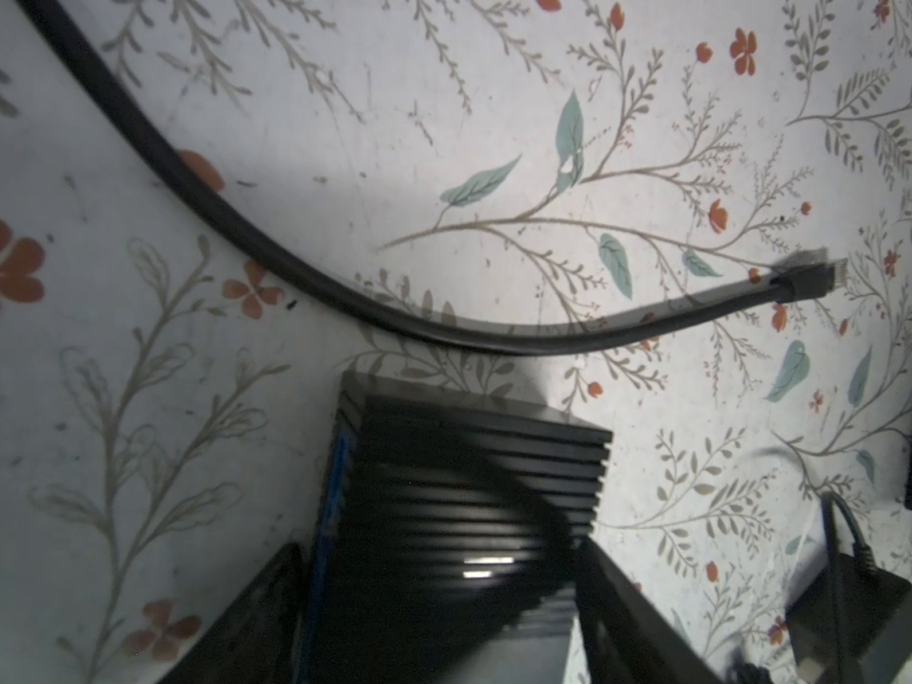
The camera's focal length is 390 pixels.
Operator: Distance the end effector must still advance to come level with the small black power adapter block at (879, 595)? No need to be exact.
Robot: 0.05 meters
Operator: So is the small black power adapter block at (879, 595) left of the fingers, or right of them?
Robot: right
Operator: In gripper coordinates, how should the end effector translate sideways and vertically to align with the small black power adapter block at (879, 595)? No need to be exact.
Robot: right: 0.20 meters, down: 0.09 meters
